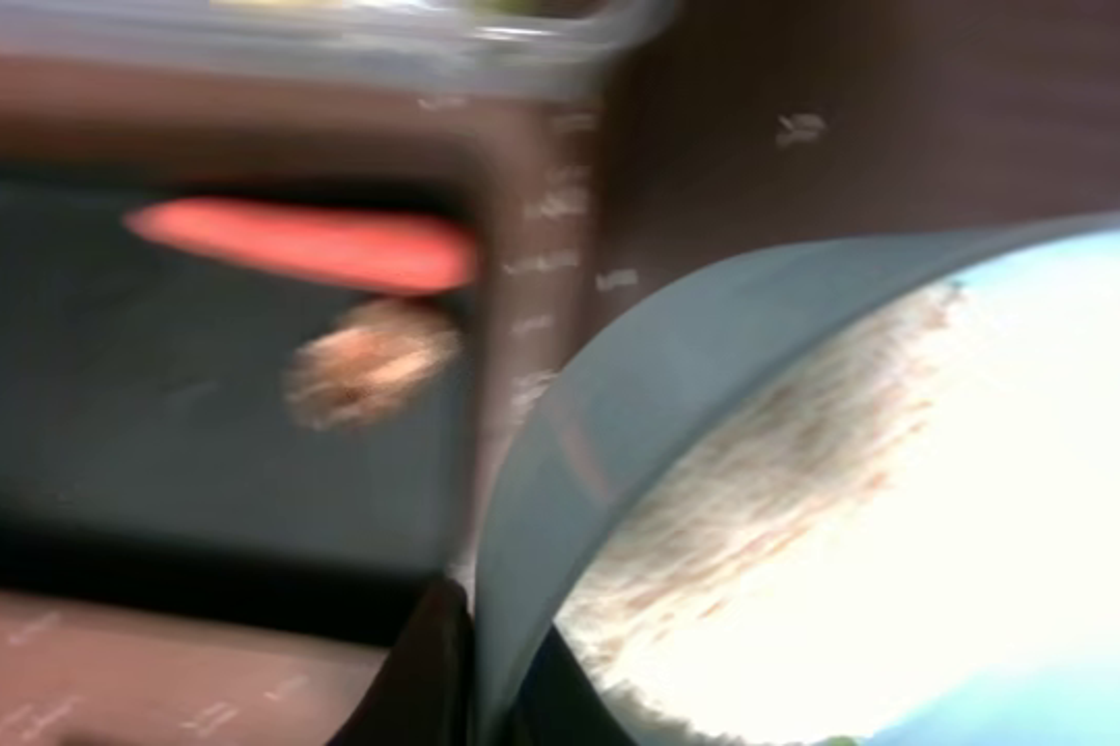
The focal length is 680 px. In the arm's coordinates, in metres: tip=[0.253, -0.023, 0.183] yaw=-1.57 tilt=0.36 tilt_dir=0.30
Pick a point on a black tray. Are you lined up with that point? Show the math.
Black tray: at (104, 473)
Spot straight below the gripper: (528, 401)
Error right in the picture ≈ -0.199 m
Error up in the picture ≈ -0.041 m
Picture right, in the arm's axes = (cos(yaw), sin(yaw)) = (cos(-1.57), sin(-1.57)) = (0.001, -1.000)
Picture up, in the arm's axes = (-sin(yaw), cos(yaw)) = (1.000, 0.001)
Move = error right × picture right + error up × picture up = -0.199 × (0.001, -1.000) + (-0.041) × (1.000, 0.001) = (-0.041, 0.199) m
Goal = tip + move = (0.253, -0.023) + (-0.041, 0.199) = (0.212, 0.176) m
Distance to move = √((-0.041)² + 0.199²) = 0.203 m
Lined up (within 0.02 m)? 0.203 ≥ 0.02, so no
